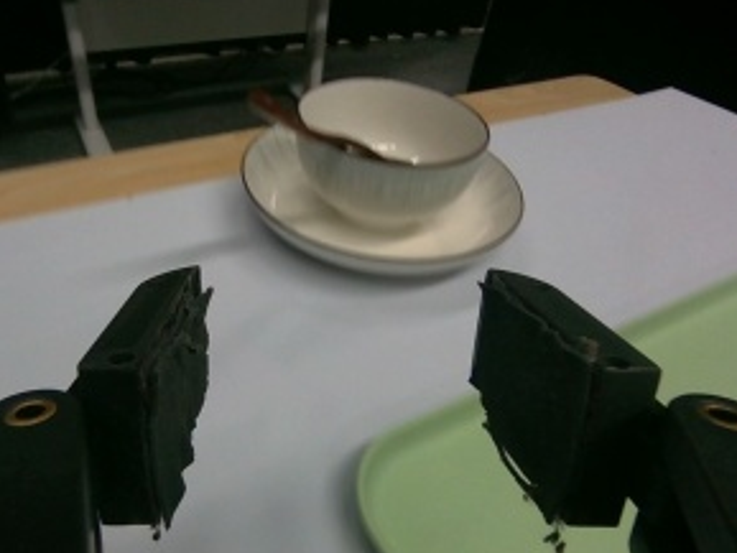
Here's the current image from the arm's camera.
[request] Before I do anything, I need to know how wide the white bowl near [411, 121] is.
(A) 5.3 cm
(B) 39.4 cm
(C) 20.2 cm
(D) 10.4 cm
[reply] (D)
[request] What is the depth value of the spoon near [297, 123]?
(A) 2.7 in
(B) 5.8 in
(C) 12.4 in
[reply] (C)
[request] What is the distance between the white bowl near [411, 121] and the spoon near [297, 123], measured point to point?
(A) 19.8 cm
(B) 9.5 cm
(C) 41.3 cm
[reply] (B)
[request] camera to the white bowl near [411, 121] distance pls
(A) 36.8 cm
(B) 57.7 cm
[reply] (A)
